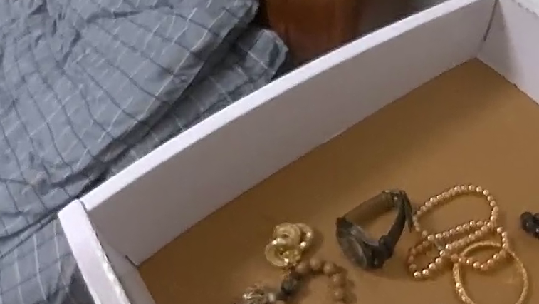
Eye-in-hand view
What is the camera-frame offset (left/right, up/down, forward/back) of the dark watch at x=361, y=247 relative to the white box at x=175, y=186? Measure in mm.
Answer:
right: 139 millimeters, down: 46 millimeters, back: 0 millimeters
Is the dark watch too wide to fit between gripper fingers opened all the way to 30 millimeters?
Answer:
yes
